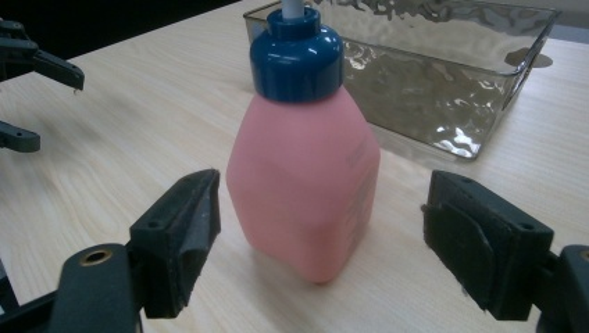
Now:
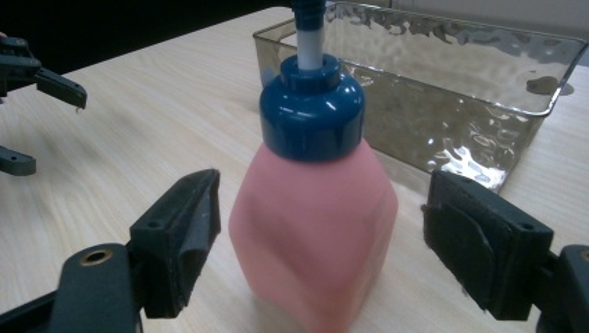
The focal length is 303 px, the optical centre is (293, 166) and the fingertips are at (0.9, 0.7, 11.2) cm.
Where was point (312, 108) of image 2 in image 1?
[297, 53]
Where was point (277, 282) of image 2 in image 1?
[272, 226]
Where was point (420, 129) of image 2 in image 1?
[405, 99]
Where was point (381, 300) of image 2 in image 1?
[369, 249]
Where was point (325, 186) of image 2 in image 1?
[310, 126]
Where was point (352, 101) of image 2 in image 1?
[331, 48]
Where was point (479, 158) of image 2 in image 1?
[461, 125]
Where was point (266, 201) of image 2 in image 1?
[258, 147]
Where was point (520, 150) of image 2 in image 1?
[496, 112]
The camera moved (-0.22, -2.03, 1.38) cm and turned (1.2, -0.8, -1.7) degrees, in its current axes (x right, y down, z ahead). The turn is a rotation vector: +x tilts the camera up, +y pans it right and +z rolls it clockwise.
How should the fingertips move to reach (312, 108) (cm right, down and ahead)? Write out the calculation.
Same point in image 1: (297, 53)
Lens distortion: small
With the camera's turn undone = (297, 53) rotated by (-1.2, 0.8, 1.7) degrees = (304, 60)
Parallax in y = 60 - 108 = -48 px
Pixels from centre = 60 - 166 = -106 px
Depth = (focal length * move down - pixels from centre * move ahead) / parallax = (303 * (-2.03) - (-106) * 1.38) / (-48) = (-615.09 - (-146.28)) / (-48) = -468.81 / (-48) = 9.8 cm
Right of the camera = (x - centre x) * depth / focal length = (312 - 293) * 9.8 / 303 = 0.6 cm
Down from the camera = (y - centre y) * depth / focal length = (108 - 166) * 9.8 / 303 = -1.9 cm
Offset = (right, down, depth) - fingertips = (0.6, -1.9, 9.8) - (0.9, 0.7, 11.2) = (-0.3, -2.6, -1.4) cm
Between the fingers? no
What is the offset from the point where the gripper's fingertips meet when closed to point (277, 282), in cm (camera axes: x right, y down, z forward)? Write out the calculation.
Same point in image 1: (272, 226)
Lens distortion: small
With the camera's turn undone = (272, 226) rotated by (-1.2, 0.8, 1.7) degrees = (274, 232)
Parallax in y = 232 - 282 = -50 px
Pixels from centre = 232 - 166 = 66 px
Depth = (focal length * move down - pixels from centre * move ahead) / parallax = (303 * (-2.03) - 66 * 1.38) / (-50) = (-615.09 - 91.08) / (-50) = -706.17 / (-50) = 14.1 cm
Right of the camera = (x - centre x) * depth / focal length = (277 - 293) * 14.1 / 303 = -0.7 cm
Down from the camera = (y - centre y) * depth / focal length = (282 - 166) * 14.1 / 303 = 5.4 cm
Offset = (right, down, depth) - fingertips = (-0.7, 5.4, 14.1) - (0.9, 0.7, 11.2) = (-1.6, 4.7, 2.9) cm
Between the fingers? no
